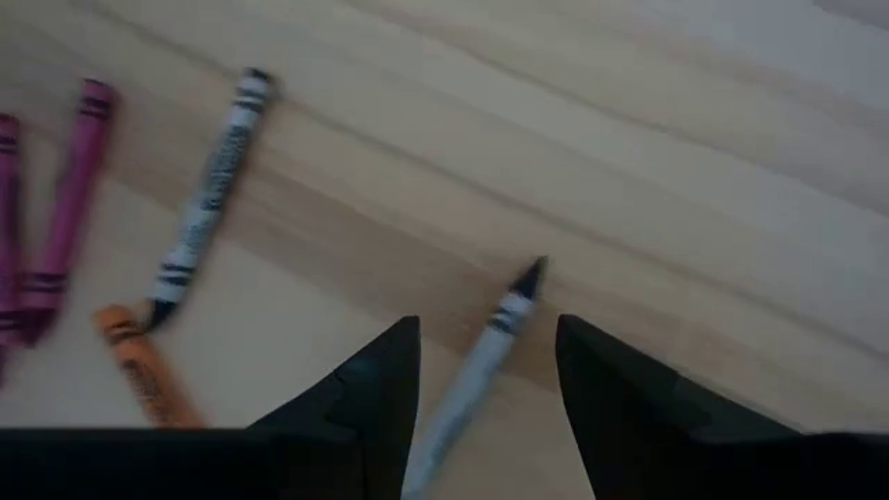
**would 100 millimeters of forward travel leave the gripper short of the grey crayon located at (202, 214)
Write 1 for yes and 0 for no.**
0

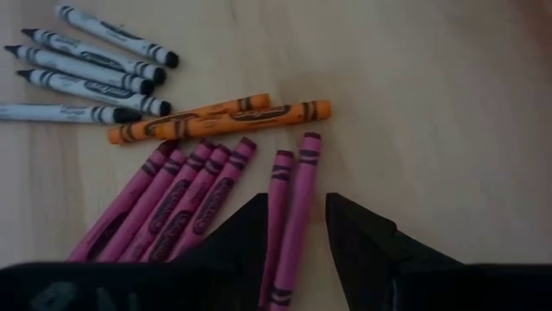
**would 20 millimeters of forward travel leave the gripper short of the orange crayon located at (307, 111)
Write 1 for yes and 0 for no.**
1

